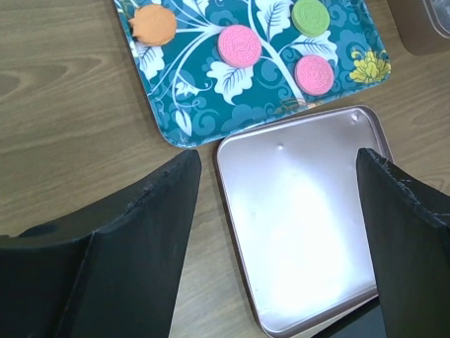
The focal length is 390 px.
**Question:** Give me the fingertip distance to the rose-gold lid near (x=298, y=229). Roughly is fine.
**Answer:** approx. 237 mm

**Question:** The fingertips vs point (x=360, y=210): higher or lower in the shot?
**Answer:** higher

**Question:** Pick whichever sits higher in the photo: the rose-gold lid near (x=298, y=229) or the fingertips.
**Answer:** the fingertips

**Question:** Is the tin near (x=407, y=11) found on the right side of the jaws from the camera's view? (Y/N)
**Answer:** Y

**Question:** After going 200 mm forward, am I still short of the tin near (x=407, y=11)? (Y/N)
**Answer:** Y

